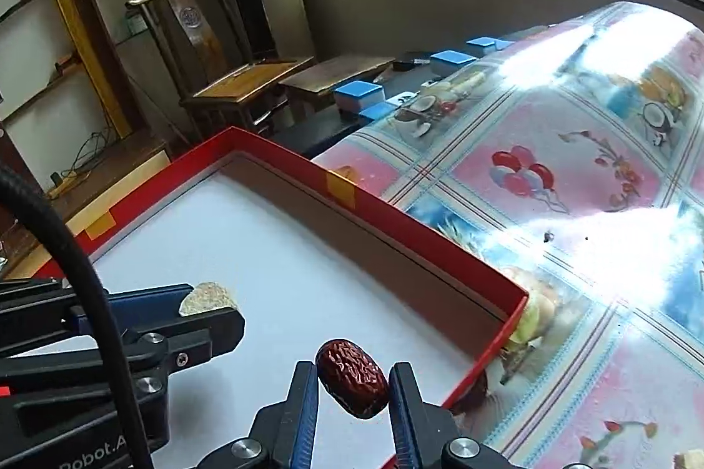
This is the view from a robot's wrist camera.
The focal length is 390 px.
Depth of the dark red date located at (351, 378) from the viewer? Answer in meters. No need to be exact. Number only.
0.12

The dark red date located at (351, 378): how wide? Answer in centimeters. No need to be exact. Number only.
2

